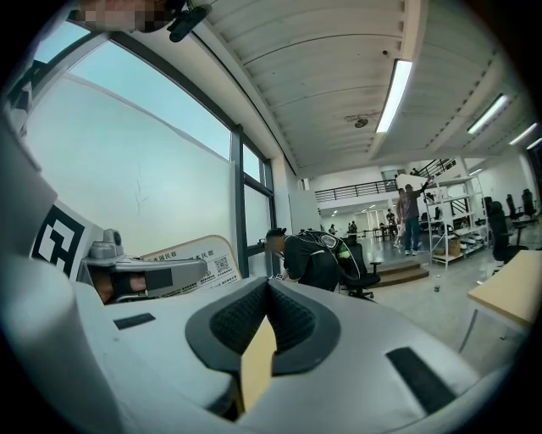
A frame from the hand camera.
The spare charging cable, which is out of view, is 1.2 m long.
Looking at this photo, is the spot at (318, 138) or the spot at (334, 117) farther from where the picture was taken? Of the spot at (318, 138) and the spot at (334, 117), the more remote from the camera is the spot at (318, 138).
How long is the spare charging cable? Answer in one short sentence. The spare charging cable is 1.2 m long.
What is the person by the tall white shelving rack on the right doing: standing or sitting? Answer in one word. Standing
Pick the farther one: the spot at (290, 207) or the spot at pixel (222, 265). Seen from the camera, of the spot at (290, 207) and the spot at pixel (222, 265) the further one is the spot at (290, 207).
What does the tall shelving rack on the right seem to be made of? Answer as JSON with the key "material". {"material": "metal"}
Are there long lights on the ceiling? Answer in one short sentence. Yes, there are long lights on the ceiling.
